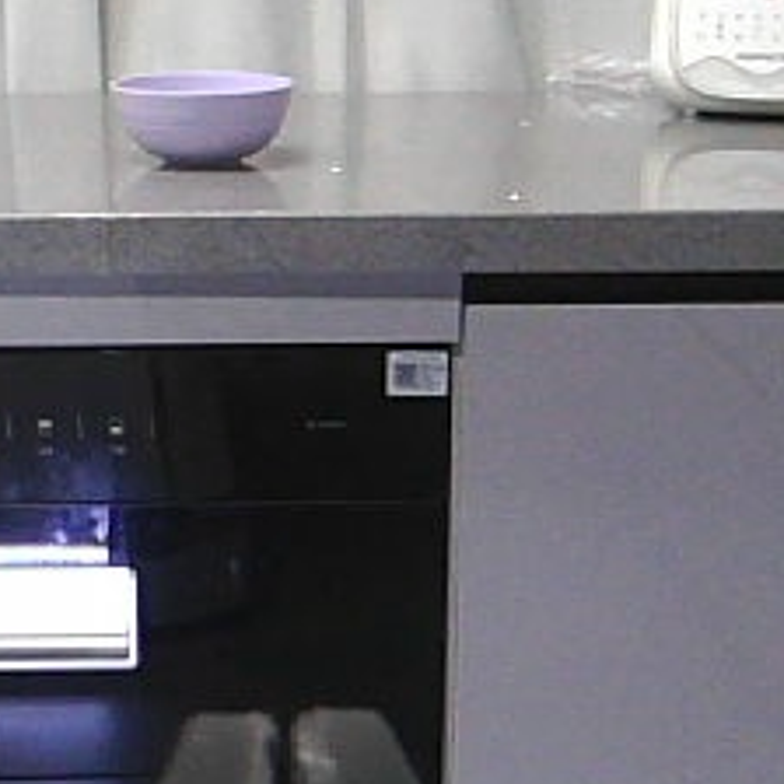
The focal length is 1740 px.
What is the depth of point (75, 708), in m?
1.211
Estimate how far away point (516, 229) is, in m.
1.092
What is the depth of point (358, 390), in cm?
114.3
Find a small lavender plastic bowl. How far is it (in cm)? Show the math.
Pixel: (204, 113)
Edges: (124, 120), (285, 120)
Size in pixels = 285 - 124 = 161 px
True size: about 11.5 cm
Distance = focal length * true size / size in pixels = 1740 * 11.5 / 161 = 124.3 cm
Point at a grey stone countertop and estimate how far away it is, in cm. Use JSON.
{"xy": [747, 201], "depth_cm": 111.9}
